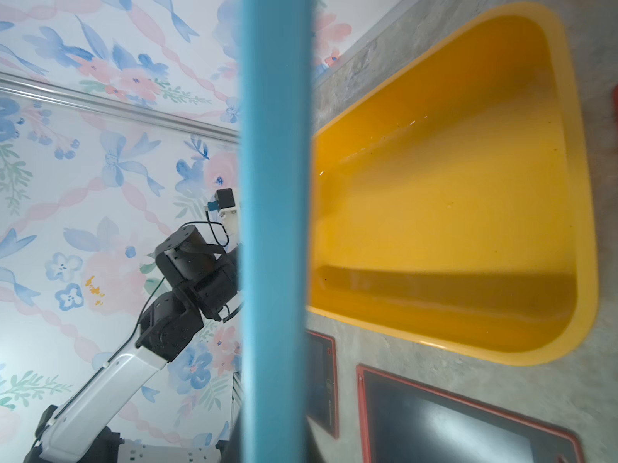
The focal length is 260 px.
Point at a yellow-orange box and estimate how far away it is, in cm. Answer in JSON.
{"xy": [585, 240], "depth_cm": 14.9}
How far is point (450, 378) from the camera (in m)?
0.27
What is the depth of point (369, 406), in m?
0.36
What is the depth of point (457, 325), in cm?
24.9
